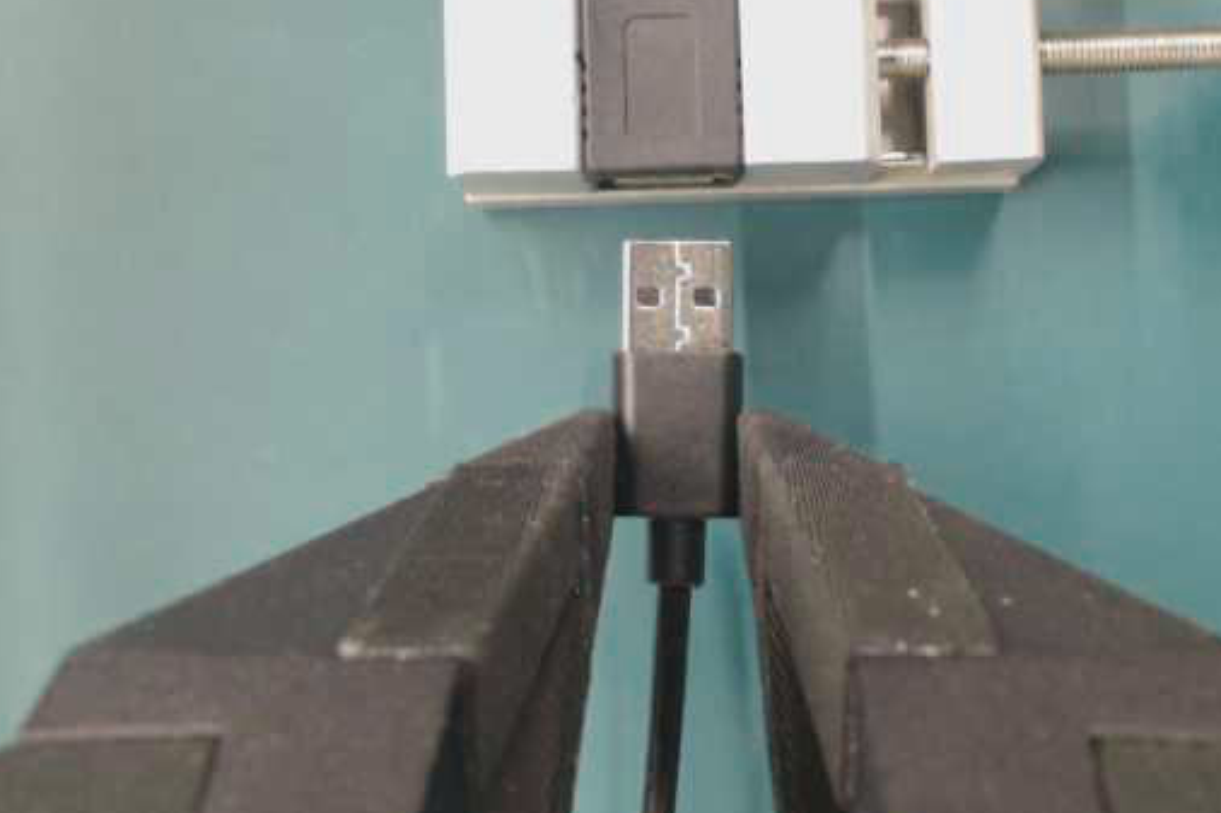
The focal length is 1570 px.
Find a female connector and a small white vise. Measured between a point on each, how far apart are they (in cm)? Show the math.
Female connector: at (652, 54), depth ≈ 15.3 cm
Small white vise: at (804, 54), depth ≈ 15.6 cm
Offset across the image ≈ 1.5 cm
Depth offset = 15.6 - 15.3 = 0.3 cm
Distance = sqrt(offset across the image^2 + depth offset^2) = sqrt(1.5^2 + 0.3^2) = 1.5 cm
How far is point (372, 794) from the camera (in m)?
0.074
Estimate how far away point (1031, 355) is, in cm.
18.8
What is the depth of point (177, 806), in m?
0.073
